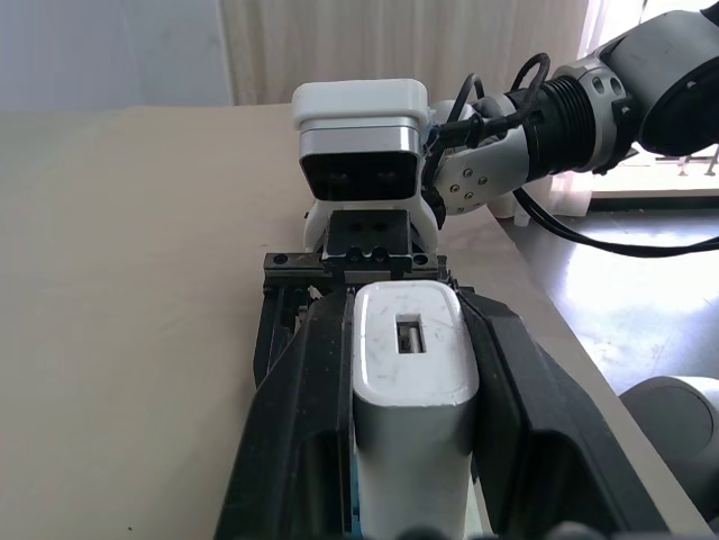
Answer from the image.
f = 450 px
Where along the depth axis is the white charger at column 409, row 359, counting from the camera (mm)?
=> 77 mm
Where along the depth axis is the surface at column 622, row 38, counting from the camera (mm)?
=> 261 mm
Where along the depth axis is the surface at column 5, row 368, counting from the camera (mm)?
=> 202 mm
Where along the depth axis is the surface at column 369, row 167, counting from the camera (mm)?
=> 155 mm
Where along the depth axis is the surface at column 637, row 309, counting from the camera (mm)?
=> 1376 mm
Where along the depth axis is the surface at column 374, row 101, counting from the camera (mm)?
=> 148 mm
